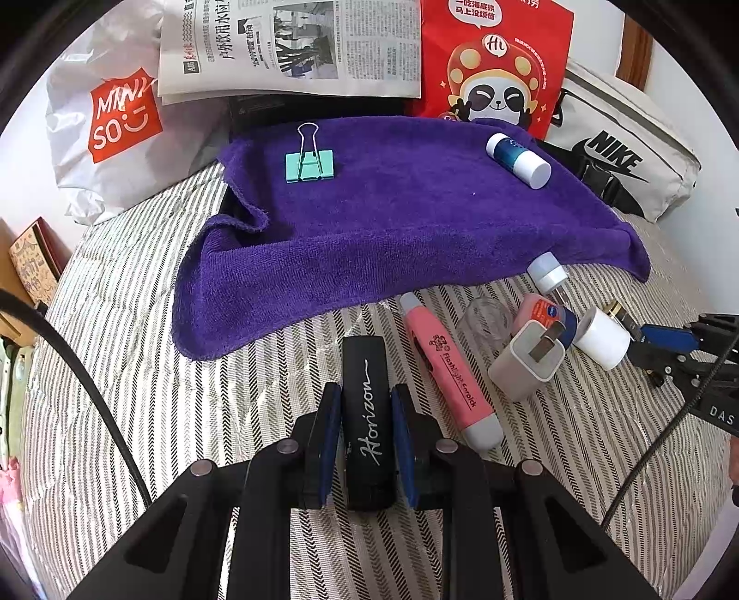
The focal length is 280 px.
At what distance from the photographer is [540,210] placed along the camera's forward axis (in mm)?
215

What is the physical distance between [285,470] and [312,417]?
0.097ft

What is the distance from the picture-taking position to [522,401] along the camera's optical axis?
125 millimetres

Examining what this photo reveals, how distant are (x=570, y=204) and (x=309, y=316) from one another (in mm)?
281

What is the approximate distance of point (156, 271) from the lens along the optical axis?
6.80 inches

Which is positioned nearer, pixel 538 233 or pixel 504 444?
pixel 504 444

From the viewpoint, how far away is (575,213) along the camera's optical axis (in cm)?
21.6

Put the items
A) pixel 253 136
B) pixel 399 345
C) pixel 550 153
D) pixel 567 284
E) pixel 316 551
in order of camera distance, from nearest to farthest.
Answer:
pixel 316 551 → pixel 399 345 → pixel 567 284 → pixel 253 136 → pixel 550 153

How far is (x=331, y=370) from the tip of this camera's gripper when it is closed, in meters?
0.019

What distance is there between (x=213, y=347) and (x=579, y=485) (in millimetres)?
207

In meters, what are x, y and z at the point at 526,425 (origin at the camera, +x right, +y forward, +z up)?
(0.081, 0.118, -0.052)

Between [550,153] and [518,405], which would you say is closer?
[518,405]

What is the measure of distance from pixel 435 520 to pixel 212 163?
388 millimetres

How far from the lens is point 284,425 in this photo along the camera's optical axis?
0.390ft

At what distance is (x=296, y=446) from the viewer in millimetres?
79

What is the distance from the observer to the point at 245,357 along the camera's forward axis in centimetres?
13.7

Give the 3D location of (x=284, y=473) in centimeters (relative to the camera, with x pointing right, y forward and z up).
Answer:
(-2.2, 6.8, -4.3)

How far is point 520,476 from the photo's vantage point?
0.060 meters

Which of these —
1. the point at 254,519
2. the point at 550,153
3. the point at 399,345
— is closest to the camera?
the point at 254,519

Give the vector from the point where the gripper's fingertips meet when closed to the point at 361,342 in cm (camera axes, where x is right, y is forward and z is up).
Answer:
(-0.1, 0.4, 2.4)

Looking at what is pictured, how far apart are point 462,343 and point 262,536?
12.8 centimetres

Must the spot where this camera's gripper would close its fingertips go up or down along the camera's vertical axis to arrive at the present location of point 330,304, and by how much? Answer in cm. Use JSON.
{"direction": "up", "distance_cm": 4.3}

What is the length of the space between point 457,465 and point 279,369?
0.095m

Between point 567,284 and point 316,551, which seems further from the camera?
point 567,284

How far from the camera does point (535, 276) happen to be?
0.159m

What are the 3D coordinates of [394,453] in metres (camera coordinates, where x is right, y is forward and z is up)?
(0.012, 0.104, -0.053)

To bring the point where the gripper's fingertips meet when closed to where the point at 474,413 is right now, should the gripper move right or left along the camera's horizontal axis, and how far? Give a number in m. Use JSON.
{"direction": "right", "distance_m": 0.048}
